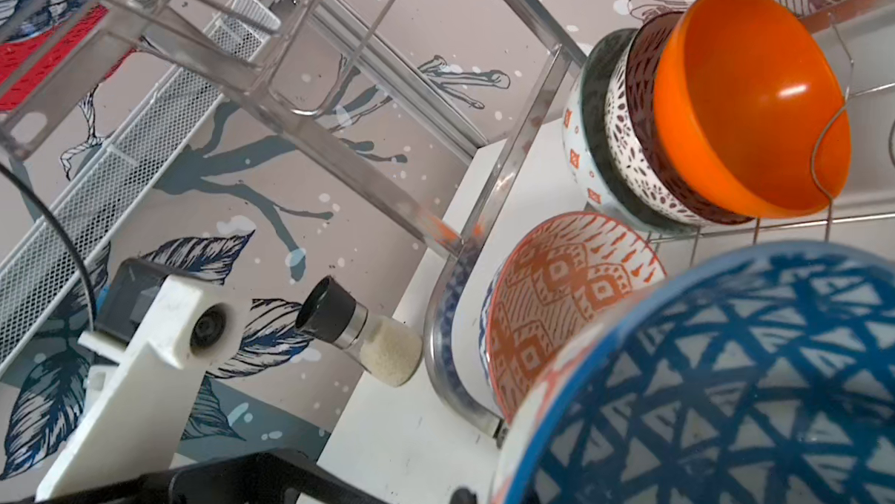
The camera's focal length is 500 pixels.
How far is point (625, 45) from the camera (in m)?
0.286
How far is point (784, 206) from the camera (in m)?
0.236
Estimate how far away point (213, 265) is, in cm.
62.5
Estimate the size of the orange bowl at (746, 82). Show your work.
Physical size ~ 10.8 cm
Edge pixels: (694, 2), (801, 215)
Size in pixels = sqrt((801 - 694)**2 + (215 - 2)**2) = 238 px
